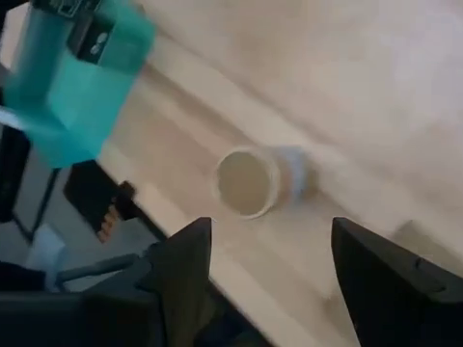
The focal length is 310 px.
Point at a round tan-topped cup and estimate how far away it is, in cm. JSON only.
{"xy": [260, 173], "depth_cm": 23.5}
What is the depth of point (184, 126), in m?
0.407
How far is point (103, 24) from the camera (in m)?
0.368
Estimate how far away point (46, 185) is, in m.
1.976
